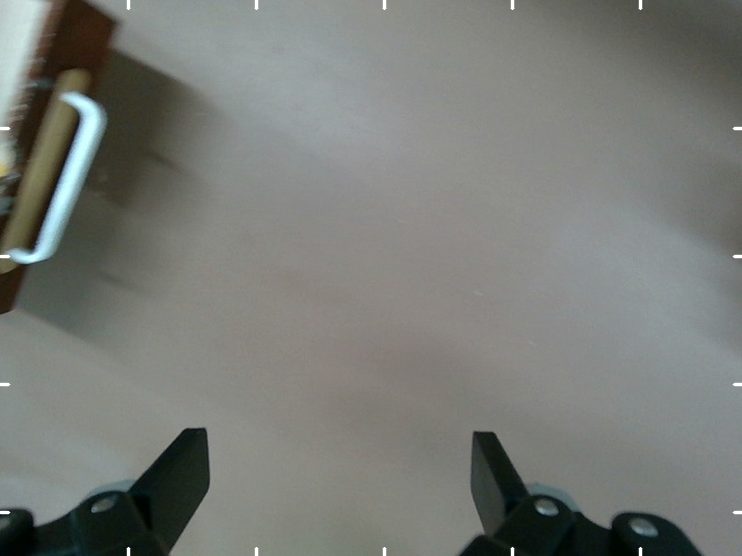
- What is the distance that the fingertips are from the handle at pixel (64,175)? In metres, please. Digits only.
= 0.421
